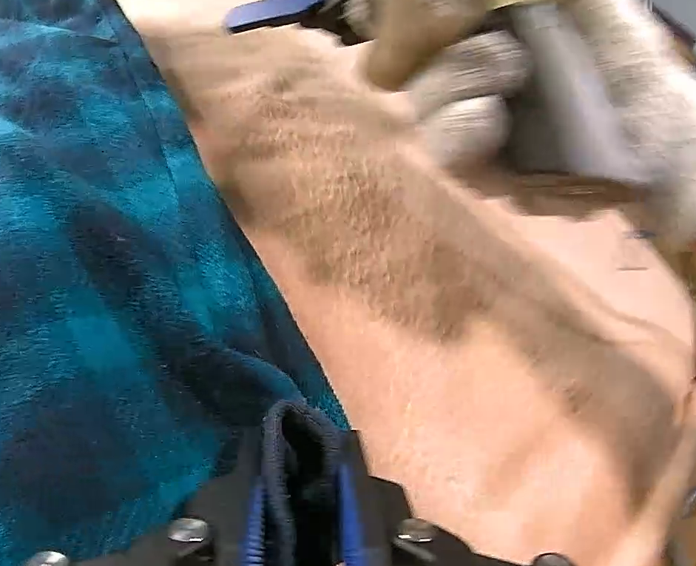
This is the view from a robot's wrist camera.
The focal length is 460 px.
camera to the spot at pixel (550, 235) distance pls
No need to be exact.
Approx. 0.26 meters
How far is the spot at pixel (404, 44) located from the tan blanket near (445, 334)? No need to be exact.
Approx. 0.11 meters
Which of the spot at pixel (431, 442) and the tan blanket near (445, 334) is the camera farther from?
The tan blanket near (445, 334)
Determine whether the spot at pixel (353, 493) or the spot at pixel (175, 243) is closer to the camera.
The spot at pixel (353, 493)
Checking: how far is the spot at pixel (404, 44) from my camera right now? No need to be exact.
Approx. 0.14 meters
